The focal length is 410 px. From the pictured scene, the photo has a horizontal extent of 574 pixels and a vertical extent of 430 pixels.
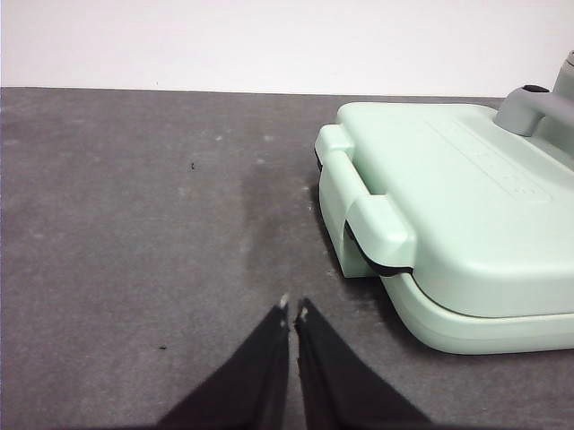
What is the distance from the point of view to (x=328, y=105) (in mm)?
657

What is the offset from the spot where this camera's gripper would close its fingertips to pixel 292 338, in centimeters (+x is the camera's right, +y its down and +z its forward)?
(-0.2, 5.0, 13.9)

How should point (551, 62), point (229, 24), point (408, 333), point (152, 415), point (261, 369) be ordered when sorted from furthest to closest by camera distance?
1. point (551, 62)
2. point (229, 24)
3. point (408, 333)
4. point (152, 415)
5. point (261, 369)

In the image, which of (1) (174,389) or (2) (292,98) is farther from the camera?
(2) (292,98)

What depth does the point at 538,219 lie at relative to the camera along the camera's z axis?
0.233 m

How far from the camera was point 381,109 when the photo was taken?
1.246 feet

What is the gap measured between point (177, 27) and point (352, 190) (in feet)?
1.576

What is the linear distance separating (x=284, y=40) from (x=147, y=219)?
1.402 ft

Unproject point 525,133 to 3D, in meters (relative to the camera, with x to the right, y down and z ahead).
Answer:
(0.191, -0.067, 0.338)

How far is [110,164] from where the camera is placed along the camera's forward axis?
436 mm

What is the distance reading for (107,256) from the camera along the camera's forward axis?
31.3cm

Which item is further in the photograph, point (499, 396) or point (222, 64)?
point (222, 64)

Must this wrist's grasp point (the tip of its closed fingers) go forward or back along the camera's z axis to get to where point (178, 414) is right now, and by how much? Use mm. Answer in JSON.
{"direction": "back", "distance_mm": 54}

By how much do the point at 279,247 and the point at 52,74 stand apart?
516 mm

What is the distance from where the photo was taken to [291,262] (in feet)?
1.060

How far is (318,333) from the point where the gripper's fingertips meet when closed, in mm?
27

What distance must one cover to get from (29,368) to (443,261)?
0.773 feet

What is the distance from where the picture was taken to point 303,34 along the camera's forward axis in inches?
25.76

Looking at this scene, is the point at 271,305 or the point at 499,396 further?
the point at 271,305

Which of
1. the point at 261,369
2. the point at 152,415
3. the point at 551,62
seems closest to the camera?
the point at 261,369

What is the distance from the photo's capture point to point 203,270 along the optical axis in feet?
1.008

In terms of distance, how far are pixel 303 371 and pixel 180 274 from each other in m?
0.214

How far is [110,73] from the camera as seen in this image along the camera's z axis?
63.6 centimetres

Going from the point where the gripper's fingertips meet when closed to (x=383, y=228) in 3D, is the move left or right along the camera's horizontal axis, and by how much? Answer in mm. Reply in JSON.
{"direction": "right", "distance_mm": 50}

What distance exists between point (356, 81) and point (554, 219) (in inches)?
21.10

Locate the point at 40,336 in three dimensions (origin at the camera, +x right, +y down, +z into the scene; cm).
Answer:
(-15.4, 7.4, 24.9)

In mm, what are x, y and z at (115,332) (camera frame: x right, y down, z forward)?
(-111, 73, 255)
